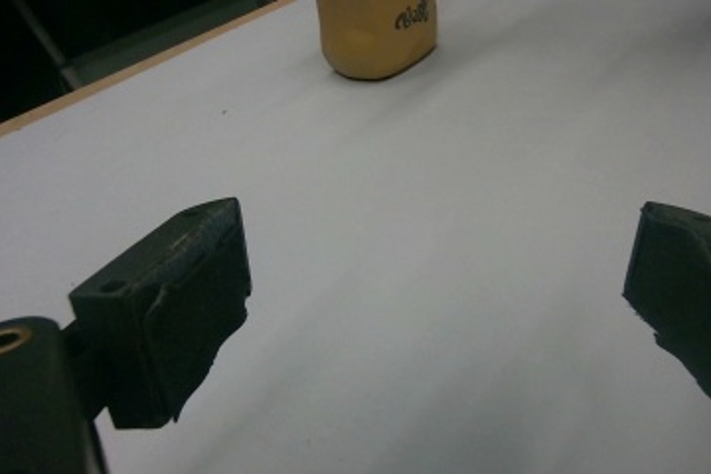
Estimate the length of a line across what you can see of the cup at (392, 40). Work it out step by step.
Real size ≈ 8.1 cm
Edges: (320, 40), (437, 40)
Apparent size = 437 - 320 = 117 px
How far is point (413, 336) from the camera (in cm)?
14.9
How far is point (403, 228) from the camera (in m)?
0.19
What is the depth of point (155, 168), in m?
0.26
